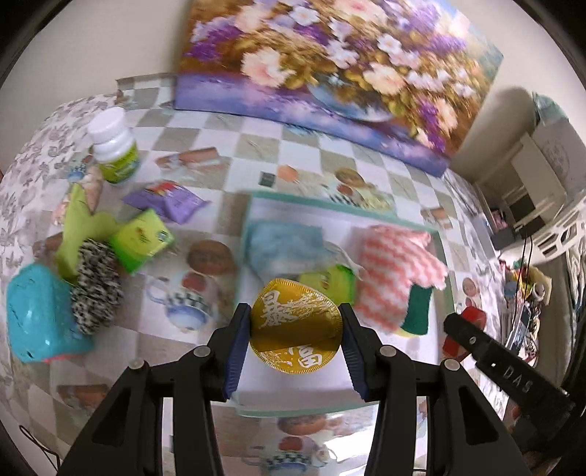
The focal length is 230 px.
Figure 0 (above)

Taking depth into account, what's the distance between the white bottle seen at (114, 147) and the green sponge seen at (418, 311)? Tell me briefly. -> My estimate is 40.3 cm.
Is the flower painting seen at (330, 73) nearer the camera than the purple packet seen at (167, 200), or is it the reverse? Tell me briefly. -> The purple packet, by the look of it.
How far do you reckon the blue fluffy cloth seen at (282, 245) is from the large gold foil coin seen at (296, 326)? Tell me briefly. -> Approximately 12.5 cm.
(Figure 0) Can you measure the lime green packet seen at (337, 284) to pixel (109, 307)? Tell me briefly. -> I get 23.7 cm.
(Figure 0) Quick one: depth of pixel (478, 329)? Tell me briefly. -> Its depth is about 11.3 cm.
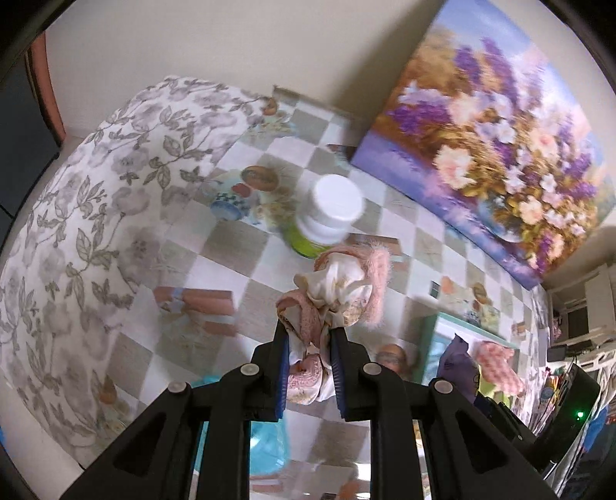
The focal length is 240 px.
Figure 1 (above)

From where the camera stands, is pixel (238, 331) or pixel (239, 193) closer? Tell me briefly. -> Pixel (238, 331) sits closer.
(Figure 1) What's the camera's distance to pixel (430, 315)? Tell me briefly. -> Pixel (430, 315) sits about 30.7 cm away.
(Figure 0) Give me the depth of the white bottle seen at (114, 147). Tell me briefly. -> Somewhere near 17.3 cm.
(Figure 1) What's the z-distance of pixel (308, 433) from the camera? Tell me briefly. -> Its depth is about 21.5 cm.
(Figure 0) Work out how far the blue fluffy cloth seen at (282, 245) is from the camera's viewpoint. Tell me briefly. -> Approximately 21.7 cm.
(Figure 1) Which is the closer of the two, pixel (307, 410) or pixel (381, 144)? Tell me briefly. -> Looks like pixel (307, 410).
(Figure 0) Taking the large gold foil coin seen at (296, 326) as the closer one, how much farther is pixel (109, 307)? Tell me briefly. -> Approximately 6.4 cm.
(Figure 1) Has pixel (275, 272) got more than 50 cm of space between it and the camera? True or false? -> False
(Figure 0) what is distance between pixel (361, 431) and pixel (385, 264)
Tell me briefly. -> Looks like 20.0 cm.
